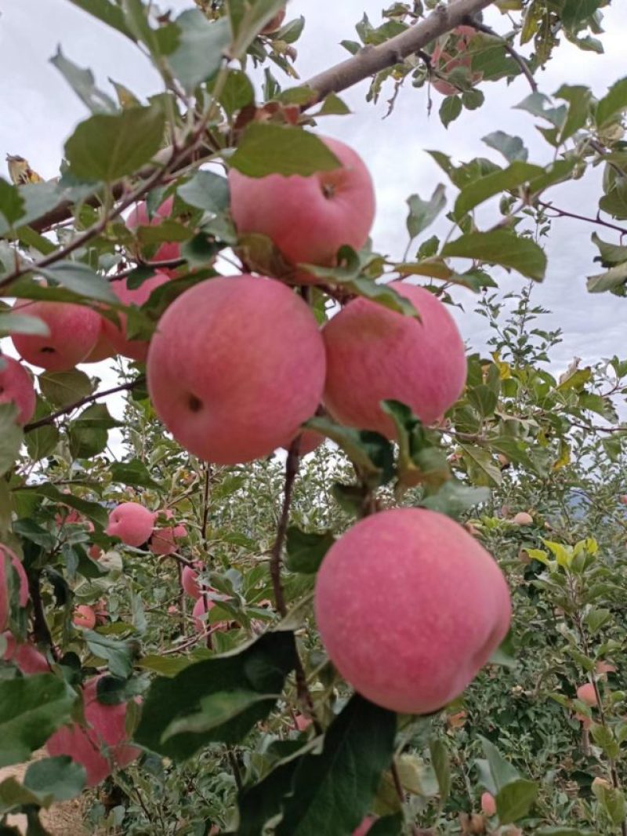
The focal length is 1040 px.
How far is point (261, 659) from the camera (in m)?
0.44
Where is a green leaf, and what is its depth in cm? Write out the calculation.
Location: (211, 683)
Edges: (139, 742), (295, 649)
Size in the image = √((295 - 139)² + (742 - 649)²) = 182 px
Physical size ≈ 7.5 cm
Depth = focal length × physical size / size in the image = 1040 × 7.5 / 182 = 42.9 cm
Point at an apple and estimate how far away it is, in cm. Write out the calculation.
Location: (410, 608)
Edges: (391, 510), (429, 712)
Size in the image = √((429 - 391)² + (712 - 510)²) = 206 px
Physical size ≈ 7.6 cm
Depth = focal length × physical size / size in the image = 1040 × 7.6 / 206 = 38.4 cm
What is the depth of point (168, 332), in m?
0.42
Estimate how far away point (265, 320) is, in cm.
40.8
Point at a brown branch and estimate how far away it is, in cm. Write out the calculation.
Location: (81, 404)
Edges: (24, 429), (144, 378)
Size in the image = √((144 - 24)² + (429 - 378)²) = 130 px
Physical size ≈ 7.7 cm
Depth = focal length × physical size / size in the image = 1040 × 7.7 / 130 = 61.6 cm
